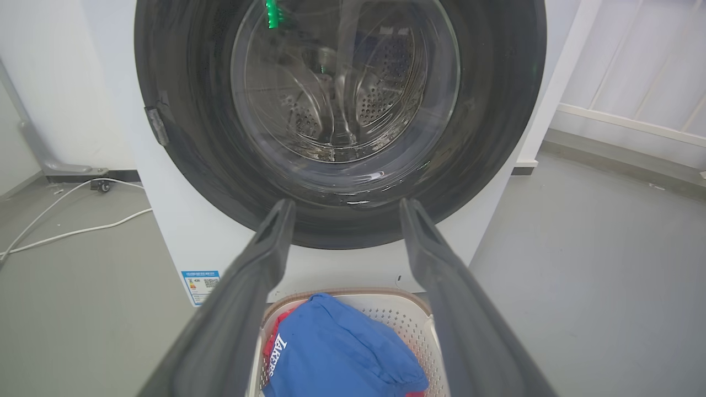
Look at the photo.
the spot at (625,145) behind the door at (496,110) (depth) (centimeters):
103.9
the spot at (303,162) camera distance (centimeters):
45.3
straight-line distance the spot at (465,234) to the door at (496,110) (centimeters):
27.6
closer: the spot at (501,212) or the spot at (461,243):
spot at (461,243)
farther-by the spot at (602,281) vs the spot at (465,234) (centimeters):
19.3
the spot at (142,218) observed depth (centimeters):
86.9
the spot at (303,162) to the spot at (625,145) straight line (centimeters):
185.8
